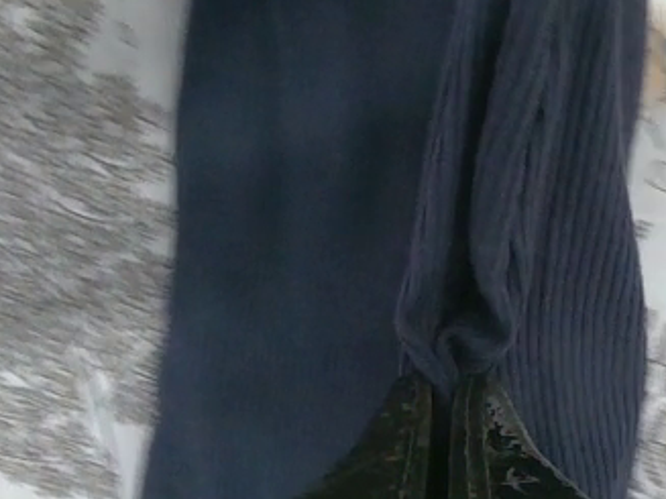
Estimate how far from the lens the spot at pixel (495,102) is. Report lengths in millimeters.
Roughly 129 mm
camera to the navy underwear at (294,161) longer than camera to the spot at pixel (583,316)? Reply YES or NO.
YES
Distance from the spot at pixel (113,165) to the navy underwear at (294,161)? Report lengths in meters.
Roughly 0.047 m
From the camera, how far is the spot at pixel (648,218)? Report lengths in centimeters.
Roughly 17.4 cm
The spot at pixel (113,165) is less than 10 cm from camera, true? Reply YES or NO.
NO
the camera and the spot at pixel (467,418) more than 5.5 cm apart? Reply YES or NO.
YES
